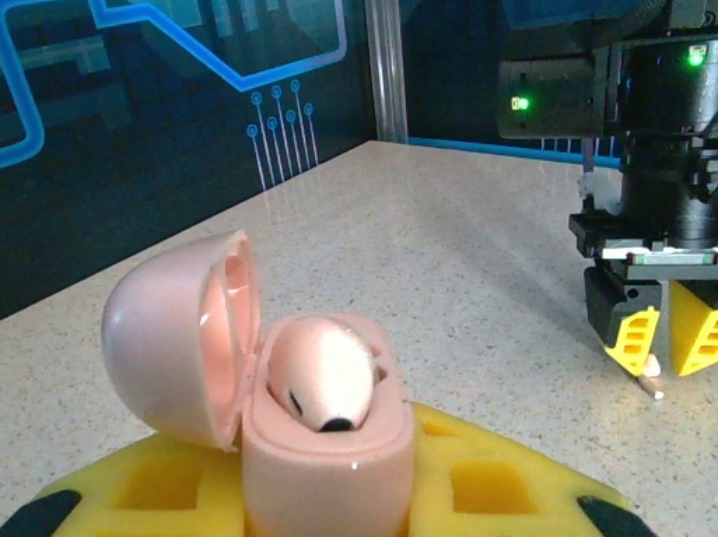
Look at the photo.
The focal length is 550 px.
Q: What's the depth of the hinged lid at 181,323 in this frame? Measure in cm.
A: 5.8cm from the camera.
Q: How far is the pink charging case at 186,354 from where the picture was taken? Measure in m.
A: Depth: 0.057m.
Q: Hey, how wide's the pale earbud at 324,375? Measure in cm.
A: 1.3cm or so.
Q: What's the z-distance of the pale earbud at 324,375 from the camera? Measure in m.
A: Somewhere near 0.059m.
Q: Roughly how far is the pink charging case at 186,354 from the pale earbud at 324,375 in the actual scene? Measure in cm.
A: Around 1.5cm, point to point.
